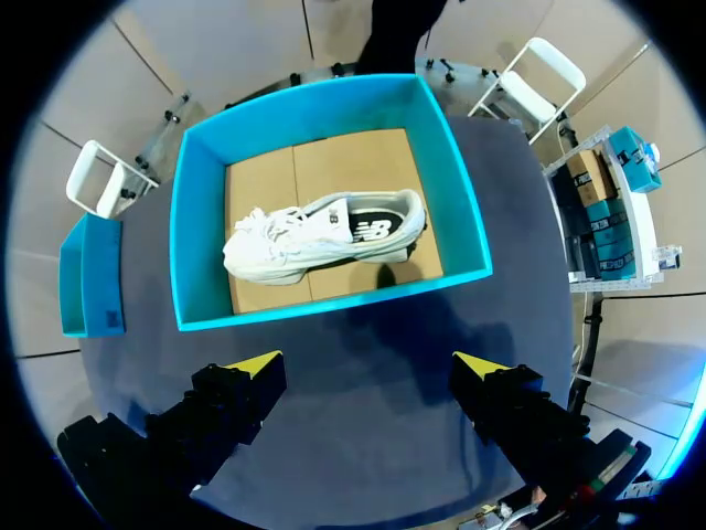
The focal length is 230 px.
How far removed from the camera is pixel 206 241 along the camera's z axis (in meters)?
0.294

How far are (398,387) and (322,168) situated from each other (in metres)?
0.388

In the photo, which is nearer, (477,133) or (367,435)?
(367,435)

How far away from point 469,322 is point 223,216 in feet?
1.533

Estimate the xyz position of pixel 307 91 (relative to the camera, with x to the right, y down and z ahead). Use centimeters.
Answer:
(-8.6, -25.2, 24.5)

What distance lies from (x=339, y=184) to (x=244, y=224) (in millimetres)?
173

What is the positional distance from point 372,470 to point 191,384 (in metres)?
0.403

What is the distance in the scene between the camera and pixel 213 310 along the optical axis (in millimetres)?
285

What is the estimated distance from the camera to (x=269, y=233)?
268 millimetres

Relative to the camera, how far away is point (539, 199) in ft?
1.257

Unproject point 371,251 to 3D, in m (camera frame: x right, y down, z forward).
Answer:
(0.003, -0.024, 0.276)

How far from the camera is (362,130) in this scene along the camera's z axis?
36.9 cm

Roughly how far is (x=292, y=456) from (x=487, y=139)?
2.471 ft

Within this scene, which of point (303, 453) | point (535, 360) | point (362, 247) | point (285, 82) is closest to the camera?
point (362, 247)

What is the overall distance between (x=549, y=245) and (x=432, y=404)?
0.392 metres

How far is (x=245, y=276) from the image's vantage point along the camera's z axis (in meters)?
0.299

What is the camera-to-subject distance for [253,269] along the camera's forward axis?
0.289 meters

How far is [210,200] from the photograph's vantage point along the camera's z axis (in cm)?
30.8

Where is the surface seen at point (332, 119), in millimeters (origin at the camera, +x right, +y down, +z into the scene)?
(-60, -251, 323)

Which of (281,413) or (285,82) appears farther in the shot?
(285,82)

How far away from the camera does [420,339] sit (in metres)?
0.354

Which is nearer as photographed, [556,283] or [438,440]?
[438,440]

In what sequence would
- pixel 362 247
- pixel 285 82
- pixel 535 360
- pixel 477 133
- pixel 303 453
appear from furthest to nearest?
pixel 285 82
pixel 477 133
pixel 535 360
pixel 303 453
pixel 362 247
